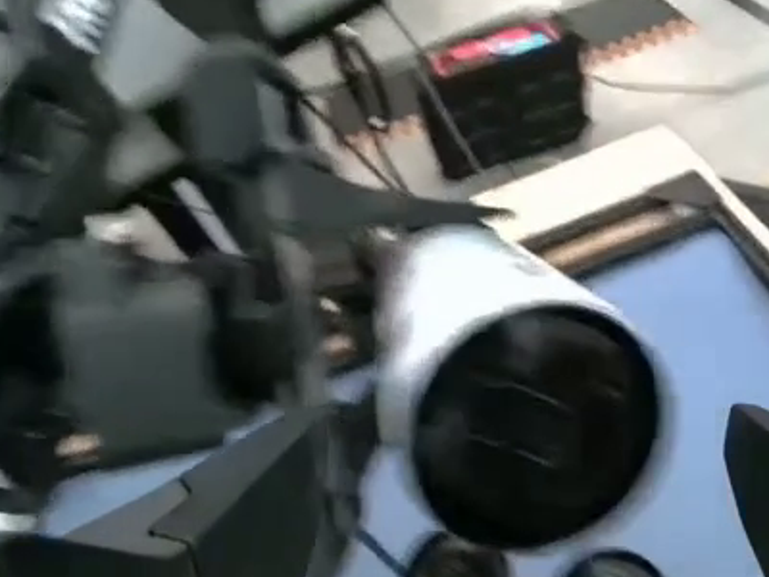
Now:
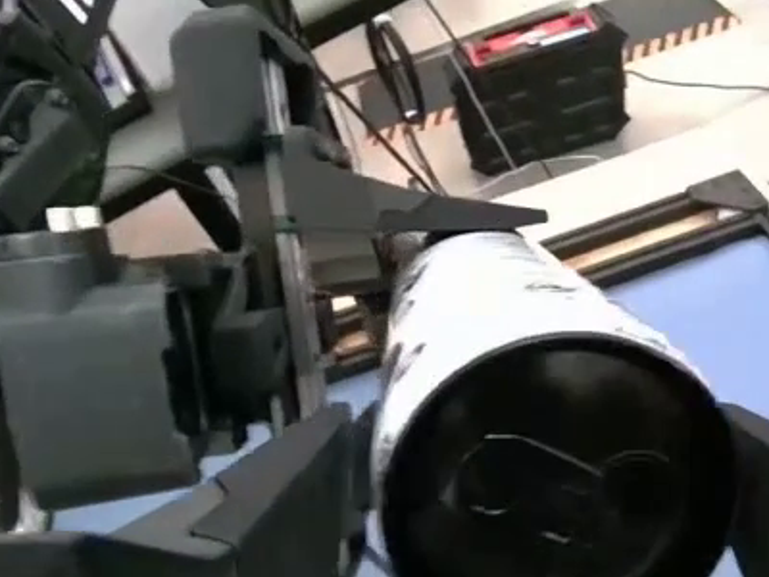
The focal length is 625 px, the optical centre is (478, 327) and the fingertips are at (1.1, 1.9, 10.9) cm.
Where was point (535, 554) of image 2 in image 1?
[523, 474]
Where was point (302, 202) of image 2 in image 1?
[306, 208]
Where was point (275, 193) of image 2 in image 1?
[277, 200]
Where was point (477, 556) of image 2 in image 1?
[478, 478]
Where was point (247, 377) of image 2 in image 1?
[260, 361]
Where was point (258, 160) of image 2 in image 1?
[255, 172]
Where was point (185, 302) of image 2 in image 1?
[208, 296]
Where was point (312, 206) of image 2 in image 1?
[315, 211]
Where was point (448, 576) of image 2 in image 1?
[457, 495]
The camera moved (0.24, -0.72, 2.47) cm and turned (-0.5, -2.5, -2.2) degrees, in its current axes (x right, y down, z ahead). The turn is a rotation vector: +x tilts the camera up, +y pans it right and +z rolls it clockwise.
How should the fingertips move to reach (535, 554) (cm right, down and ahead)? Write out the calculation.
In image 1: (523, 474)
Lens distortion: small
Without the rotation = (523, 474) rotated by (0.5, 2.5, 2.2) degrees = (545, 471)
Shift in y = 471 - 554 = -83 px
Pixels from centre = 471 - 327 = 144 px
Depth = (focal length · move down - pixels from centre · move ahead) / shift = (625 · (-0.72) - 144 · 2.47) / (-83) = (-450 - 355.68) / (-83) = -805.68 / (-83) = 9.7 cm
Right of the camera = (x - centre x) · depth / focal length = (535 - 478) · 9.7 / 625 = 0.9 cm
Down from the camera = (y - centre y) · depth / focal length = (554 - 327) · 9.7 / 625 = 3.5 cm
From the fingertips = (right, down, depth) - fingertips = (0.9, 3.5, 9.7) - (1.1, 1.9, 10.9) = (-0.2, 1.6, -1.2) cm
Is that point where the fingertips would close? maybe
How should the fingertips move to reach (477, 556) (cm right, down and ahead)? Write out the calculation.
In image 1: (478, 478)
Lens distortion: small
Without the rotation = (478, 478) rotated by (0.5, 2.5, 2.2) degrees = (500, 473)
Shift in y = 473 - 556 = -83 px
Pixels from centre = 473 - 327 = 146 px
Depth = (focal length · move down - pixels from centre · move ahead) / shift = (625 · (-0.72) - 146 · 2.47) / (-83) = (-450 - 360.62) / (-83) = -810.62 / (-83) = 9.8 cm
Right of the camera = (x - centre x) · depth / focal length = (477 - 478) · 9.8 / 625 = 0.0 cm
Down from the camera = (y - centre y) · depth / focal length = (556 - 327) · 9.8 / 625 = 3.6 cm
From the fingertips = (right, down, depth) - fingertips = (0.0, 3.6, 9.8) - (1.1, 1.9, 10.9) = (-1.1, 1.7, -1.1) cm
Is that point where the fingertips would close? maybe
